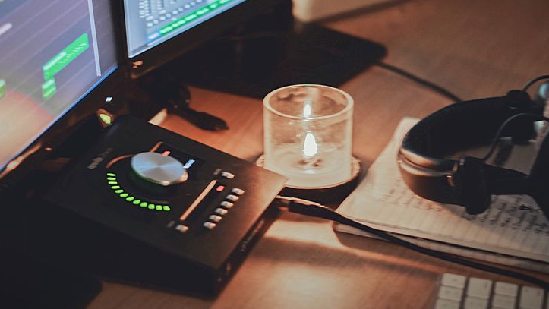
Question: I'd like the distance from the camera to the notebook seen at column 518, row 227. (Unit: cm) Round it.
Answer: 95 centimetres or so.

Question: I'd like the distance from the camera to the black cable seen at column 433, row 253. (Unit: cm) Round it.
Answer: 94 centimetres or so.

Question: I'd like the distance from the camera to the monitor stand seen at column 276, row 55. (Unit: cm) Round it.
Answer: 117 centimetres or so.

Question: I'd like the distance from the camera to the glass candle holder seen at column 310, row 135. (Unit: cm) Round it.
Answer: 101 centimetres or so.

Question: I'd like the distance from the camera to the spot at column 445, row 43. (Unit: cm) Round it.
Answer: 123 centimetres or so.

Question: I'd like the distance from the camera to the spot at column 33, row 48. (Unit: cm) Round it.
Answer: 90 centimetres or so.

